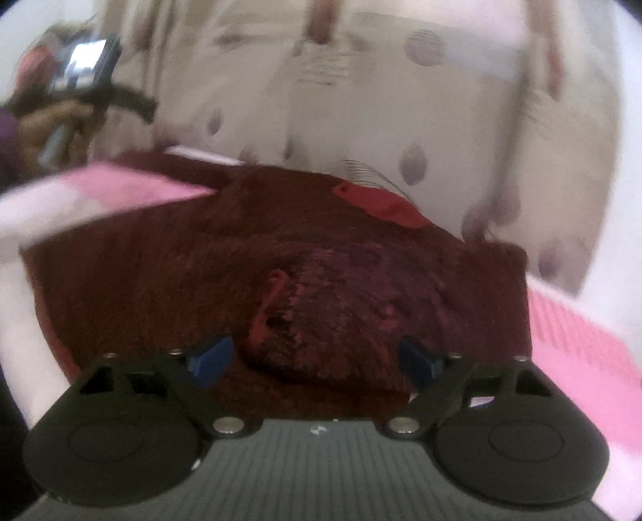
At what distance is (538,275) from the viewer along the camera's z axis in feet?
1.513

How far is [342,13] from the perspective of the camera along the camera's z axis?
0.406 metres

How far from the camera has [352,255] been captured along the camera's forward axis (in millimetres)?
250

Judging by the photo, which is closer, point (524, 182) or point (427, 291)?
point (427, 291)

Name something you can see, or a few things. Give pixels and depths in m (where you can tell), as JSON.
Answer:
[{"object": "smooth red tag", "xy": [381, 204], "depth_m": 0.492}, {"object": "maroon garment", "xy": [161, 273]}]

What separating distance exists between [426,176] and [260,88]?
414mm

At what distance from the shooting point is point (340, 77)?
492 millimetres

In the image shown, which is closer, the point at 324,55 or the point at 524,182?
the point at 524,182

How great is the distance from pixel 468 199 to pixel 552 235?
0.185 m

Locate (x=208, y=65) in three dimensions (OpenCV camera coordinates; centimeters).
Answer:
(-26.7, -50.4, 58.9)

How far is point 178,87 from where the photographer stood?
0.624 metres

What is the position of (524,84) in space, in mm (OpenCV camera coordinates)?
(339, -290, 316)

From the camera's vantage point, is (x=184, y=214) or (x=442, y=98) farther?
(x=442, y=98)

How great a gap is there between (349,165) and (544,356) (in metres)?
0.491

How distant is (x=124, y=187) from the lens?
0.464 meters

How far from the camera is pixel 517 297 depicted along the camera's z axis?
23.7 cm

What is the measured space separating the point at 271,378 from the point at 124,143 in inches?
41.79

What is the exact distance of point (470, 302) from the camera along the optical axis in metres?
0.230
